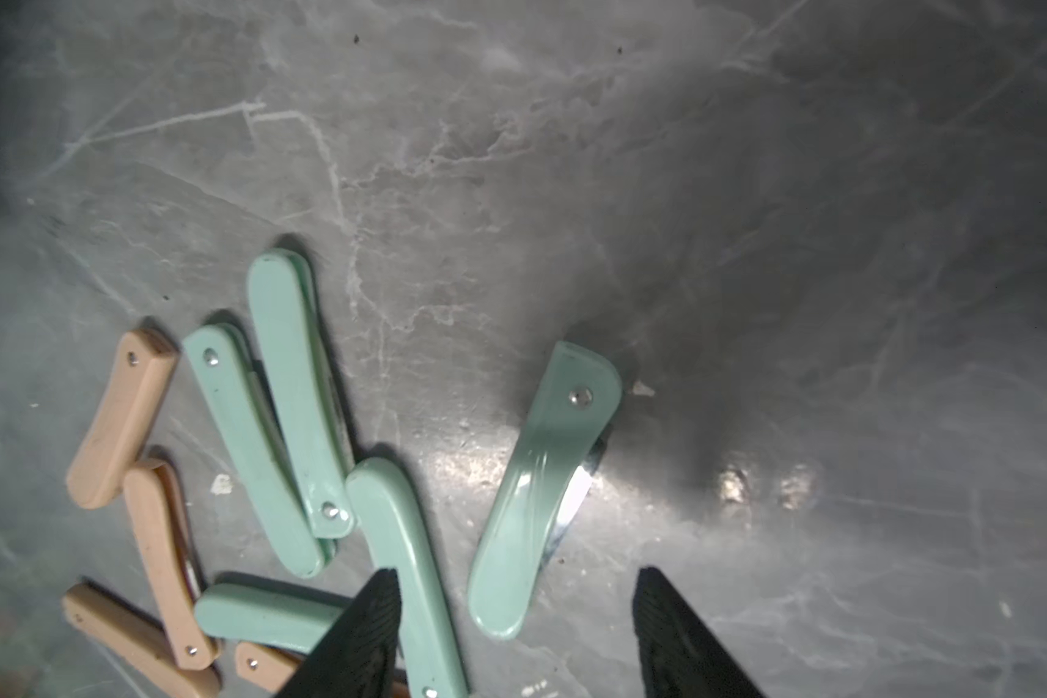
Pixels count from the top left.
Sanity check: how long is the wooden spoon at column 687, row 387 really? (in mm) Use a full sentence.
I can't answer that: there isn't a wooden spoon in the photo.

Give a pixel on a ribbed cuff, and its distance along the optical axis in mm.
This image doesn't seem to have a ribbed cuff in it.

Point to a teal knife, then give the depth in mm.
column 541, row 483, 125 millimeters

